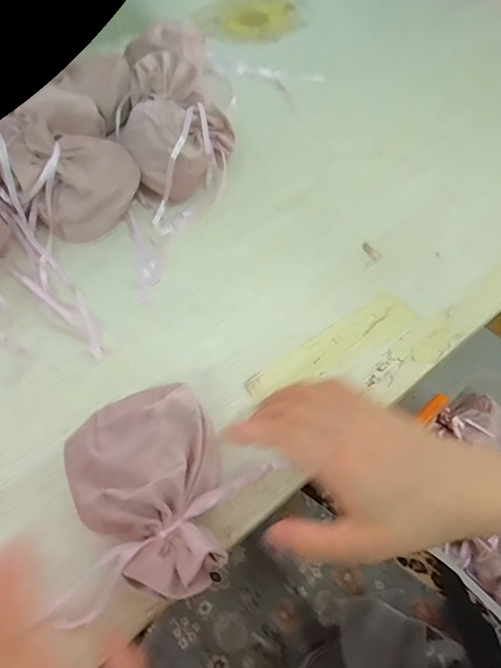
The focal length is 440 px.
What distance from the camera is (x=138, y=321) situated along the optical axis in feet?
1.38

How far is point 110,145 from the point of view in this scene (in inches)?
17.69

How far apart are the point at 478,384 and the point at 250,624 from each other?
65.8 cm

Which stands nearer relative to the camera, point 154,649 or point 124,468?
point 124,468

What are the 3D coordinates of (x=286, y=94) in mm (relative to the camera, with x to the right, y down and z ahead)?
(51, -336, 624)

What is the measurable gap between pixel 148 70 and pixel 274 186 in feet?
0.68

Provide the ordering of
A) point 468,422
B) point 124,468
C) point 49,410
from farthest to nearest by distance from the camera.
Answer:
point 468,422 > point 49,410 > point 124,468

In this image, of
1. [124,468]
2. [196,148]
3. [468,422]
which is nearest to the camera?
[124,468]

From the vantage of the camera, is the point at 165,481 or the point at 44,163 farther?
the point at 44,163

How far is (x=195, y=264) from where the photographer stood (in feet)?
1.52

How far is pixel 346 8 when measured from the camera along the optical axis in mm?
767

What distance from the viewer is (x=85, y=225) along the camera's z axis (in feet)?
1.48

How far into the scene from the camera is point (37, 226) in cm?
47.2

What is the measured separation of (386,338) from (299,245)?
0.14 meters

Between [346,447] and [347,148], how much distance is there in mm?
430

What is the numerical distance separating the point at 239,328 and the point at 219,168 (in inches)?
8.13

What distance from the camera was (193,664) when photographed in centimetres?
44.1

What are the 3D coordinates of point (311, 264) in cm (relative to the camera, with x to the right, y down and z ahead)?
(6.4, -7.3, 46.5)

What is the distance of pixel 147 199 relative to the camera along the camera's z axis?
1.654ft

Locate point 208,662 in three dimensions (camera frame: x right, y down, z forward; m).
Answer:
(-0.043, 0.330, 0.445)

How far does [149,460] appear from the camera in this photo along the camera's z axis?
291mm

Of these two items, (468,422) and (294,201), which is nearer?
(294,201)

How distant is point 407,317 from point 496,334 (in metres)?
1.00
